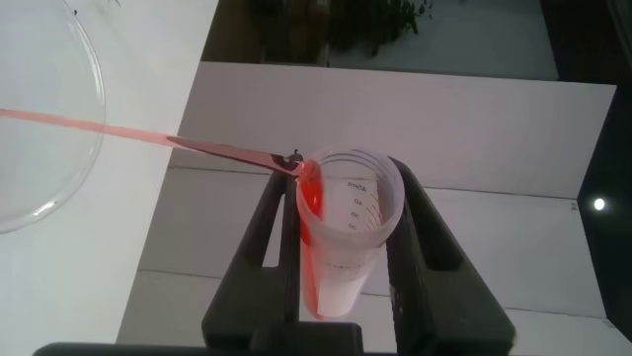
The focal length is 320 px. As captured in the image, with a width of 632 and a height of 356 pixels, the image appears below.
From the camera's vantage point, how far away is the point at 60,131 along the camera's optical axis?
0.219 meters

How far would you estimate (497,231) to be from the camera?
112.6 centimetres

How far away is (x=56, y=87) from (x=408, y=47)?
4002 mm

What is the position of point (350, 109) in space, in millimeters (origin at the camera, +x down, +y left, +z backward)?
(-255, -127, -1127)

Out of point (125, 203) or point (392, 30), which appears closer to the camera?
point (125, 203)

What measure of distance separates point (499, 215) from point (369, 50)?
306.8 centimetres

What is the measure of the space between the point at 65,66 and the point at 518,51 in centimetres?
430.8

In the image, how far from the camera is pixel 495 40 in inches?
141.66

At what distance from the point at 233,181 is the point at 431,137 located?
739mm

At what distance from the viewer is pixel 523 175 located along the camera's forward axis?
114.8 centimetres

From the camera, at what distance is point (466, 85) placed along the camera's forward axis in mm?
1069

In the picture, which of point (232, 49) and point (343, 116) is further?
point (232, 49)

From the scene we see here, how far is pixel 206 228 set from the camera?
113.5 centimetres

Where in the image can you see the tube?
[345,227]

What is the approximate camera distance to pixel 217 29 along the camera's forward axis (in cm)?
234.5

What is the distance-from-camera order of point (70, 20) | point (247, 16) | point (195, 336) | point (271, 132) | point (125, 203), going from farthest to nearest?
point (247, 16) → point (271, 132) → point (195, 336) → point (125, 203) → point (70, 20)

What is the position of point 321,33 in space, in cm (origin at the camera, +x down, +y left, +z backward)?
(-153.7, -7.9, -330.7)

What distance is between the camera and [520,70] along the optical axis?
134.09 inches
